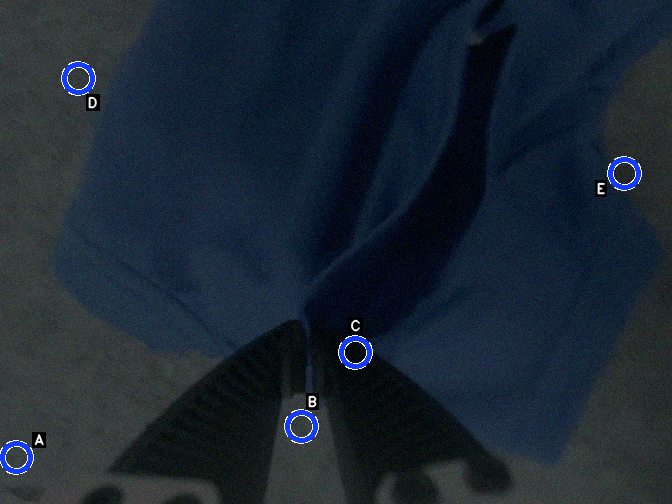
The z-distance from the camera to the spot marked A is 24 cm.
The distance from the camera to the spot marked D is 18 cm.
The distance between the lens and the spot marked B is 20 cm.
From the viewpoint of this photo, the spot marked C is 11 cm away.
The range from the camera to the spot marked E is 16 cm.
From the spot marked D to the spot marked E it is 20 cm.
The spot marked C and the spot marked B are 10 cm apart.
